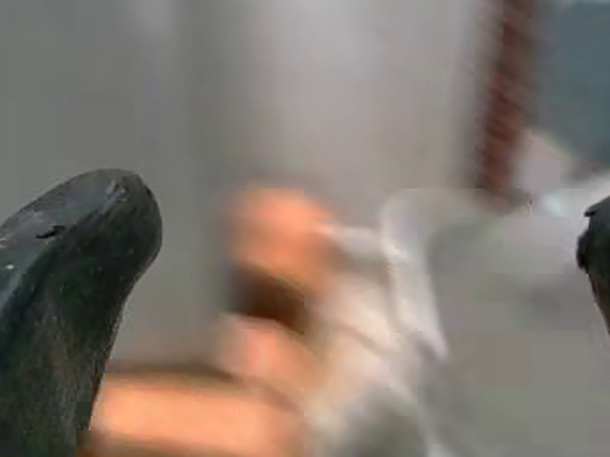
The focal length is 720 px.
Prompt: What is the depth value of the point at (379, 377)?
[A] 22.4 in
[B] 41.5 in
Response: B

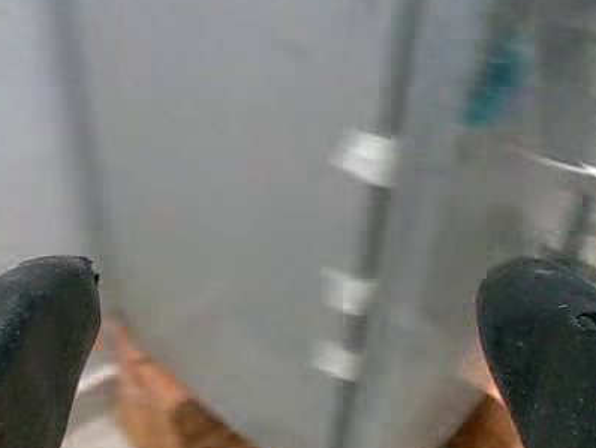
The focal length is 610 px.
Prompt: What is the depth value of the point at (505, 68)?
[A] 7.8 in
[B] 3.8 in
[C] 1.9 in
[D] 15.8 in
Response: D

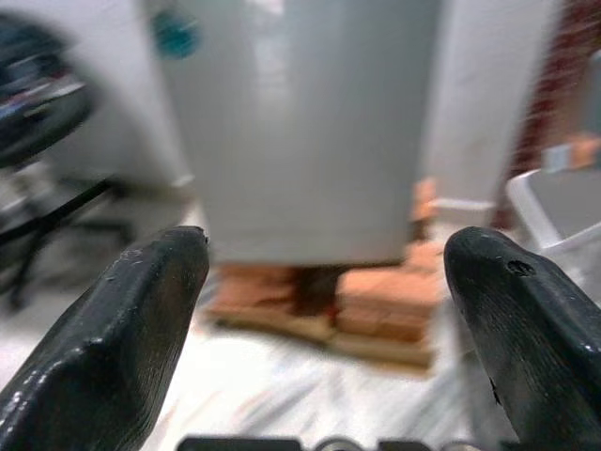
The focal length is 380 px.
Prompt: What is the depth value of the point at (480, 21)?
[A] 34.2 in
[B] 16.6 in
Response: A

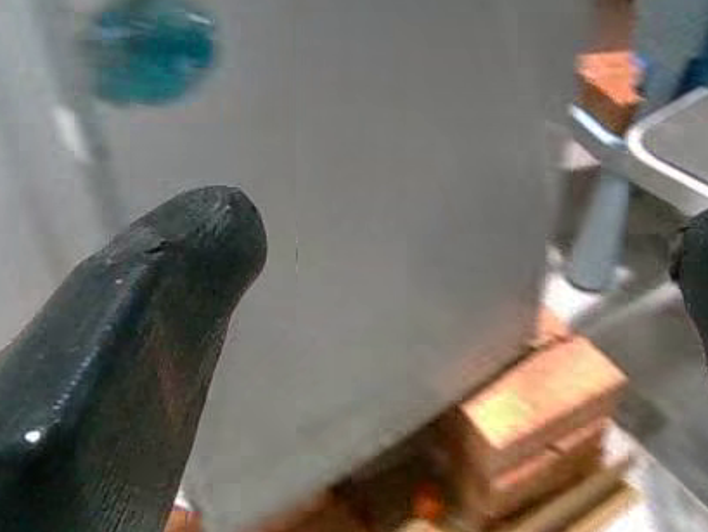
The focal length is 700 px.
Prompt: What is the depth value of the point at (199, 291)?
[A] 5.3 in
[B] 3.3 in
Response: B

